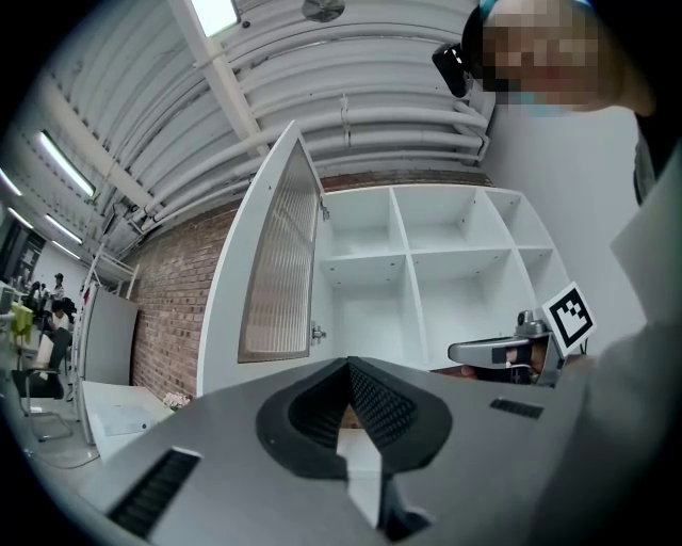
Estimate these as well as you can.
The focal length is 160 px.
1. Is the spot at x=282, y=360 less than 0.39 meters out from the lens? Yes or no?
Yes.
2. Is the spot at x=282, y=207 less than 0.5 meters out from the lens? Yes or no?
Yes.
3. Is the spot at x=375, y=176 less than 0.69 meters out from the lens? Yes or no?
No.
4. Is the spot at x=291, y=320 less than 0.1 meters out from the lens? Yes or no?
No.
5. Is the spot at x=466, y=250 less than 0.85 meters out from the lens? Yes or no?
Yes.
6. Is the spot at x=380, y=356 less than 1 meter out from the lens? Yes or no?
Yes.
